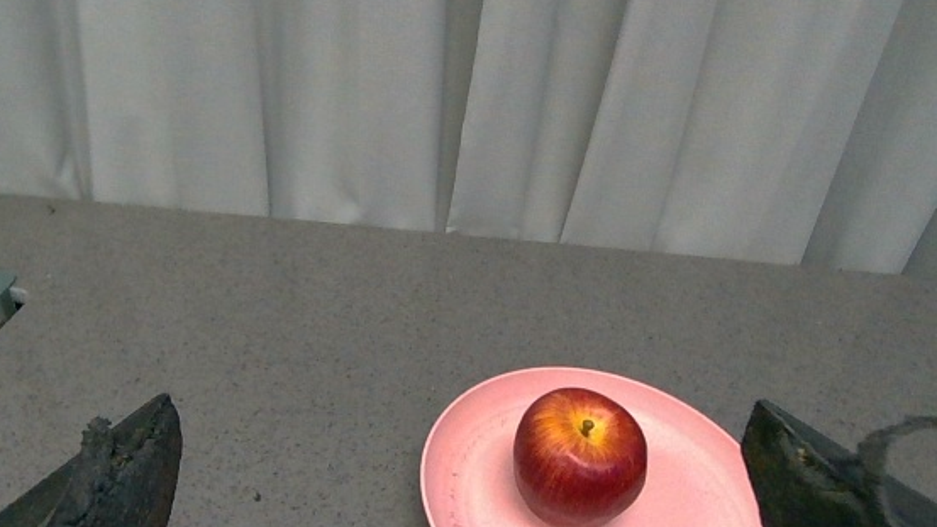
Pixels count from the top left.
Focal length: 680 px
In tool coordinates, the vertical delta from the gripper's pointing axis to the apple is 8.0 in down.
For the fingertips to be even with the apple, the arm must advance 8.5 in.
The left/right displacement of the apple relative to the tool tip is 3.9 in to the right.
